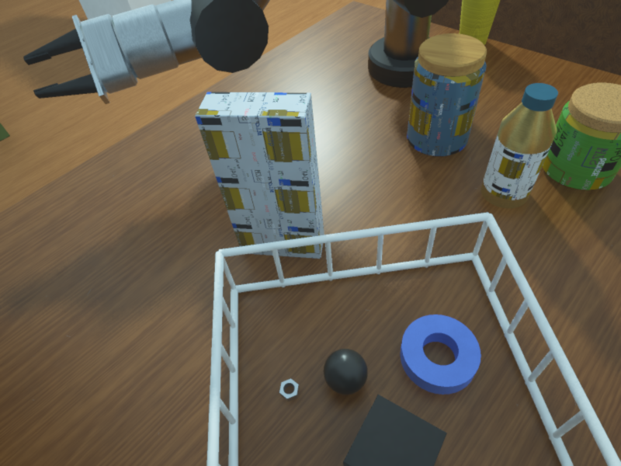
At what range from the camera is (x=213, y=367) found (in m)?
0.34

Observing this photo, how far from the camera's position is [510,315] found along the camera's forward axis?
1.411 feet

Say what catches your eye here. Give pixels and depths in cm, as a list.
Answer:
- box (265, 166): 39.4 cm
- ball (345, 371): 36.9 cm
- bottle (521, 148): 45.2 cm

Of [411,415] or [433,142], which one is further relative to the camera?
[433,142]

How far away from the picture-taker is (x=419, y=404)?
383 mm

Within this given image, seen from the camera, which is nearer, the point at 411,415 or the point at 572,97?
the point at 411,415

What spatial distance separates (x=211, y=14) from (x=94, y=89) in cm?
16.7

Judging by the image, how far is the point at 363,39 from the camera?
81.1 cm

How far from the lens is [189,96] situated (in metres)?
1.93

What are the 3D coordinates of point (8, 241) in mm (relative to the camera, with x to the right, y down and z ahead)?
(-389, 10, 554)

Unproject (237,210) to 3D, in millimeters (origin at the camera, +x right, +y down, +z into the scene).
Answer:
(-77, -23, 449)

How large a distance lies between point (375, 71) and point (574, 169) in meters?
0.34

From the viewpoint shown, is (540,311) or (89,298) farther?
(89,298)

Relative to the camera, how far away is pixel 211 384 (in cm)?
33.4

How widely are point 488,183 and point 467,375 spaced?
0.24m

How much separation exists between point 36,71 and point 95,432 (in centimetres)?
240.6

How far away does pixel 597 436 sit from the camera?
29.0cm

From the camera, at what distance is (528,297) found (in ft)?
1.18
